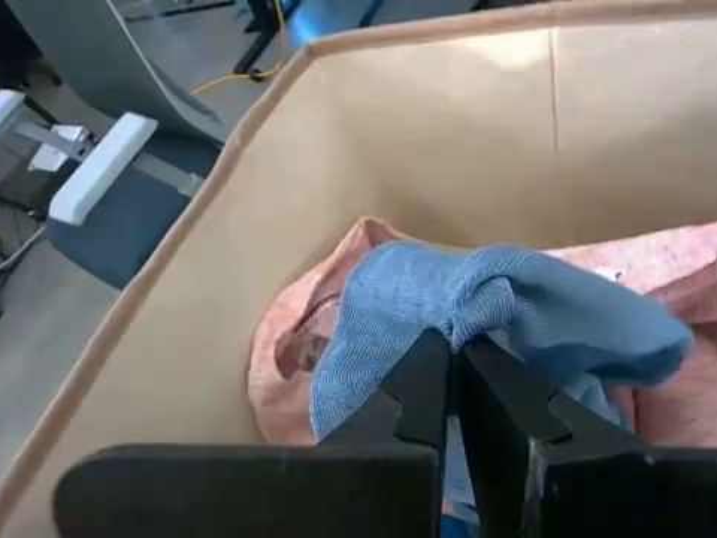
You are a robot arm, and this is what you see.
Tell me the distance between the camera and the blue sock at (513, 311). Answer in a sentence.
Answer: Seen from the camera, the blue sock at (513, 311) lies at a depth of 0.102 metres.
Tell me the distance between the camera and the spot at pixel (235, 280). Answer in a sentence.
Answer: Seen from the camera, the spot at pixel (235, 280) lies at a depth of 0.275 metres.
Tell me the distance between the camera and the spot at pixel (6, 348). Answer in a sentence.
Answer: Seen from the camera, the spot at pixel (6, 348) lies at a depth of 2.281 metres.
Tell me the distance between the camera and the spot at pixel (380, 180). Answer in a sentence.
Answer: Seen from the camera, the spot at pixel (380, 180) lies at a depth of 0.353 metres.
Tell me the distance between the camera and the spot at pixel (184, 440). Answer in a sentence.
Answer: Seen from the camera, the spot at pixel (184, 440) lies at a depth of 0.263 metres.
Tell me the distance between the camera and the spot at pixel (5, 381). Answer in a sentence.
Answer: Seen from the camera, the spot at pixel (5, 381) lies at a depth of 2.158 metres.
